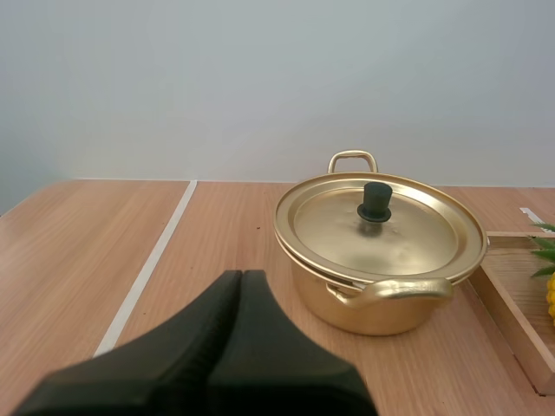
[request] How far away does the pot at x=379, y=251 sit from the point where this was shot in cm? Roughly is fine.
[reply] 25 centimetres
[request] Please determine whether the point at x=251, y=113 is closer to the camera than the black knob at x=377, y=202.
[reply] no
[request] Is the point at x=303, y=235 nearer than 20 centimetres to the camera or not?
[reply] no
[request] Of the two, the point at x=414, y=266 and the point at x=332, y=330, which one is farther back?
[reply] the point at x=332, y=330
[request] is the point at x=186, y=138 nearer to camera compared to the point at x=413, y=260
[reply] no
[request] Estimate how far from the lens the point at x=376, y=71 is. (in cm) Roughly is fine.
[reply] 42 centimetres
